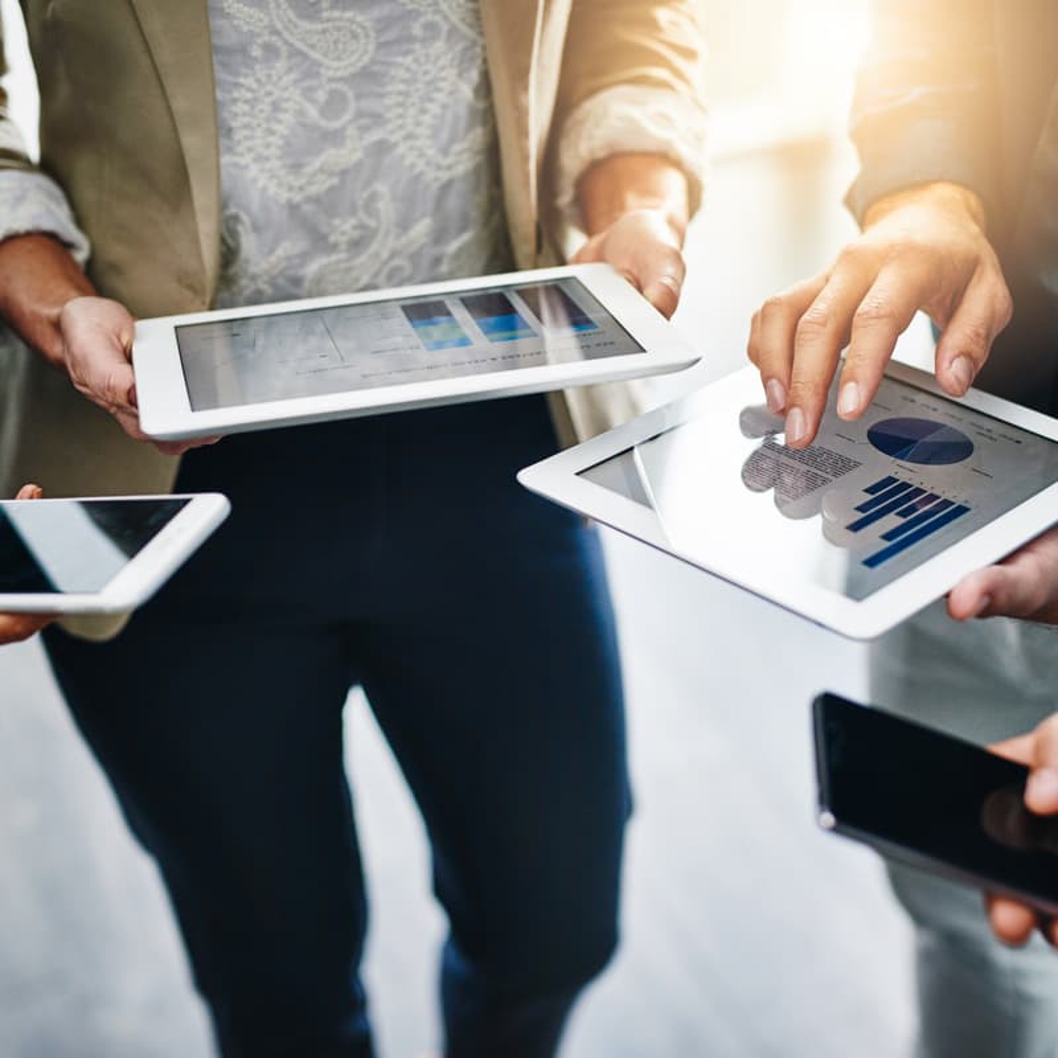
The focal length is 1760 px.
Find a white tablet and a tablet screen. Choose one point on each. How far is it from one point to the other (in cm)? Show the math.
White tablet: pixel (398, 352), depth: about 77.8 cm
Tablet screen: pixel (394, 341), depth: about 78.6 cm
Gap in the image plane: about 0.6 cm
Depth gap = 78.6 - 77.8 = 0.8 cm
Straight-line distance = sqrt(gap in the image plane^2 + depth gap^2) = sqrt(0.6^2 + 0.8^2) = 1.0 cm
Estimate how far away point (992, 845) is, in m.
0.644
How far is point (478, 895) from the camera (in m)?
0.968
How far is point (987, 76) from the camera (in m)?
0.838
